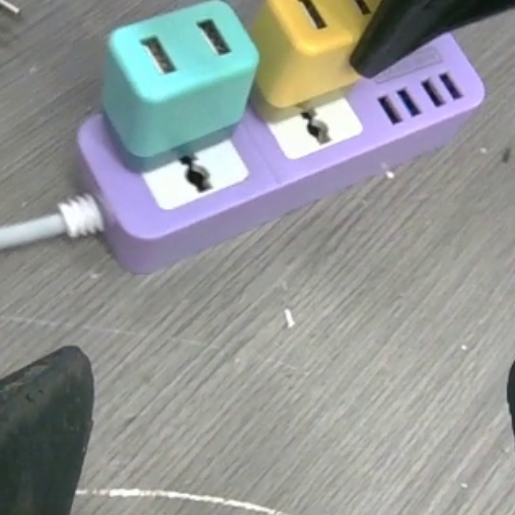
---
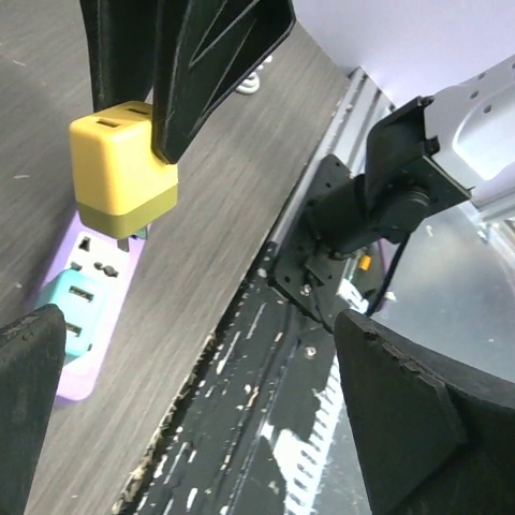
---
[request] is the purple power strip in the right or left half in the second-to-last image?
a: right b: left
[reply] b
